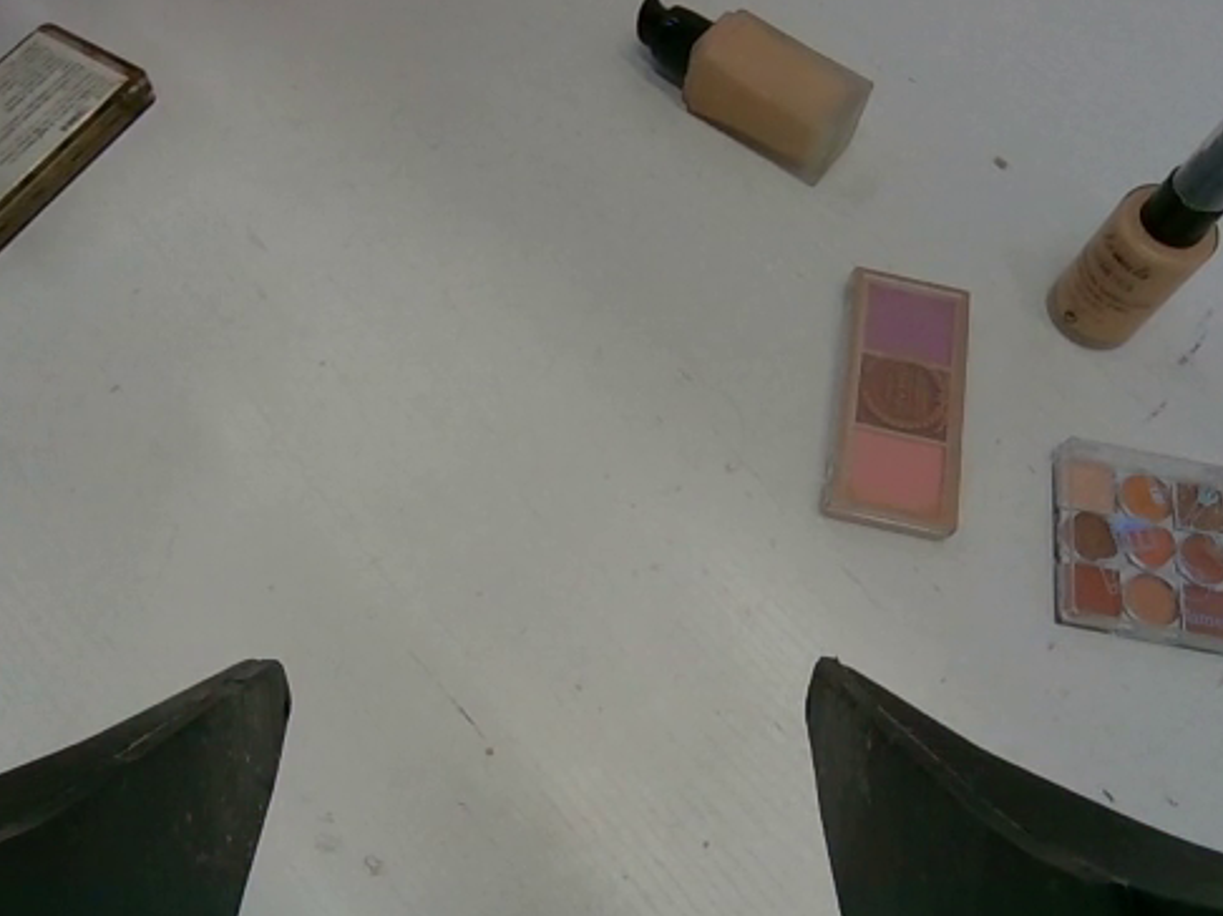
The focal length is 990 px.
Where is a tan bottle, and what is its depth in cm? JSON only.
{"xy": [746, 74], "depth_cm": 38.7}
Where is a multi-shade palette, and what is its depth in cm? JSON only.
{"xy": [1148, 524], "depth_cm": 35.3}
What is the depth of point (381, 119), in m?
0.398
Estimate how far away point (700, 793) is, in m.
0.308
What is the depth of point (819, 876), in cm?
30.2
